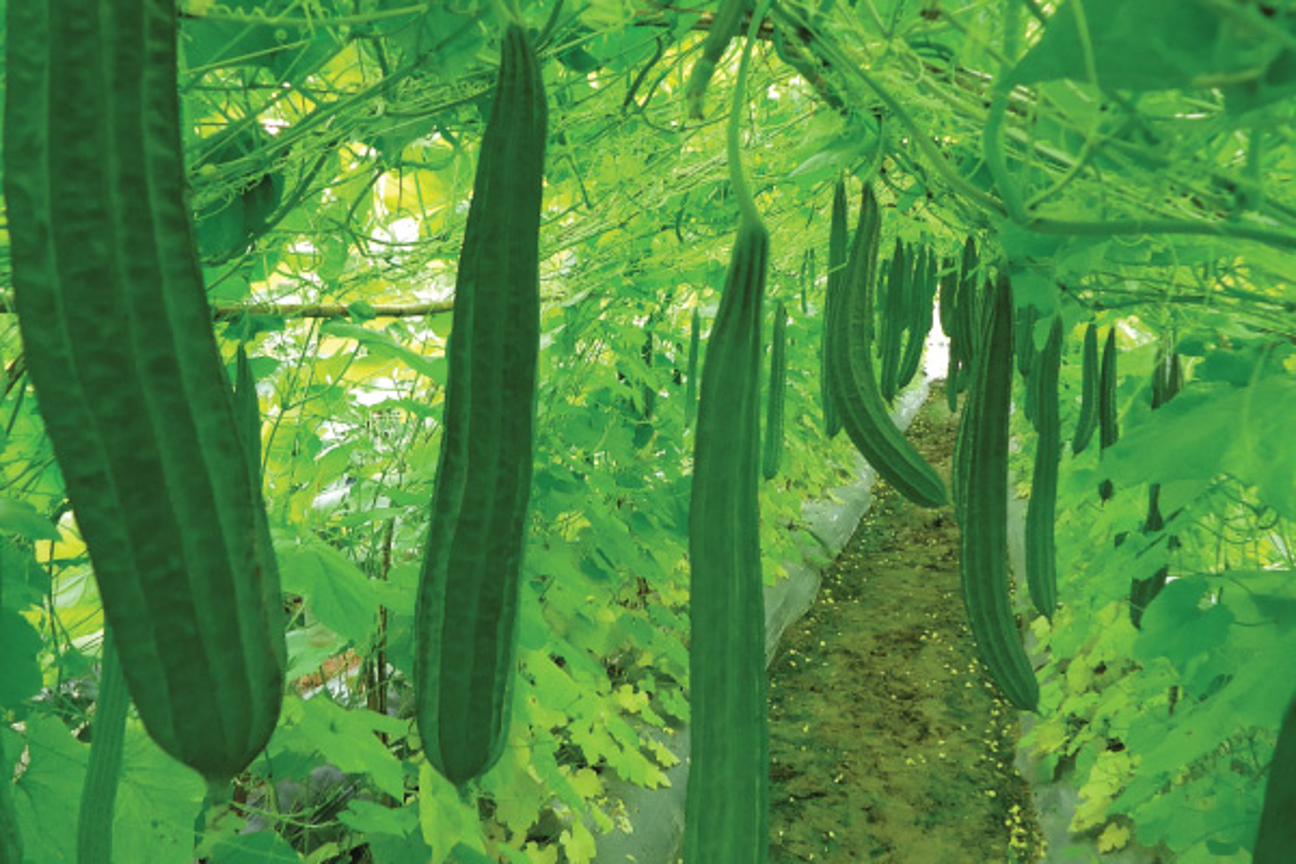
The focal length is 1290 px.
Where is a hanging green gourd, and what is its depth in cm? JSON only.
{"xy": [487, 439], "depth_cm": 62.6}
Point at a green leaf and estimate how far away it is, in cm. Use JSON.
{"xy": [342, 739], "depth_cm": 111.9}
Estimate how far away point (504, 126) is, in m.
0.600
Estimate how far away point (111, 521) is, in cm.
52.6
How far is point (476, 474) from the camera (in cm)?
62.7
